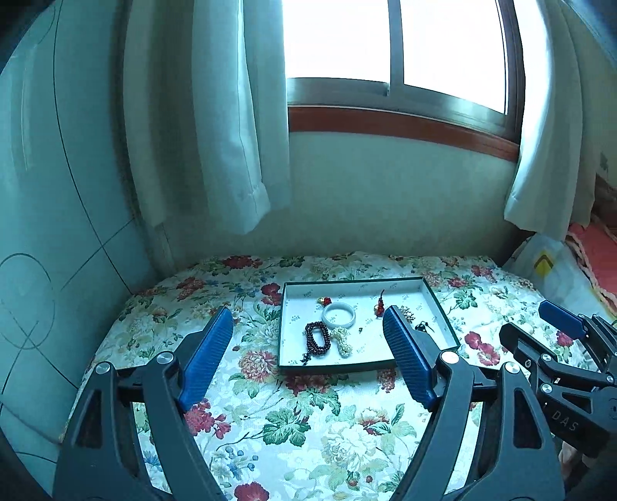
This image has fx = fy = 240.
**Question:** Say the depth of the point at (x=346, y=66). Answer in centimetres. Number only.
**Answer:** 59.9

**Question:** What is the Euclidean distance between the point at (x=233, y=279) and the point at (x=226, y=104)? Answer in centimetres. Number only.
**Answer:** 43.2

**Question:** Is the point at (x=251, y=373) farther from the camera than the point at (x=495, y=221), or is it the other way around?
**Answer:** point at (x=495, y=221)

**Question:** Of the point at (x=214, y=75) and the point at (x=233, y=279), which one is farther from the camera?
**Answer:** point at (x=233, y=279)

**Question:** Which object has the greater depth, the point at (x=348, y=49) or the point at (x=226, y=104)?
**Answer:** point at (x=348, y=49)

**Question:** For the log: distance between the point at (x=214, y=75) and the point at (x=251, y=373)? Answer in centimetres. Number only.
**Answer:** 54.0

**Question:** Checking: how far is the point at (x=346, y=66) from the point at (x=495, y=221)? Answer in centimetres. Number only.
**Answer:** 77.4

